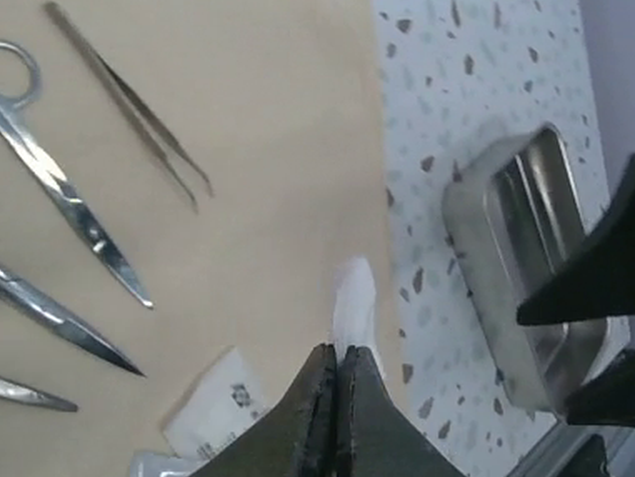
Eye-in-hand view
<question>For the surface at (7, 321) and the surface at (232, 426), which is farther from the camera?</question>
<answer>the surface at (232, 426)</answer>
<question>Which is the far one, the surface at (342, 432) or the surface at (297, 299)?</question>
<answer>the surface at (297, 299)</answer>
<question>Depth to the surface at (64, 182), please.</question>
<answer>301 mm</answer>
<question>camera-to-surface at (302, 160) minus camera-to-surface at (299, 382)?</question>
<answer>287 mm</answer>
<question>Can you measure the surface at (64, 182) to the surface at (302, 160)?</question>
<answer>148 mm</answer>
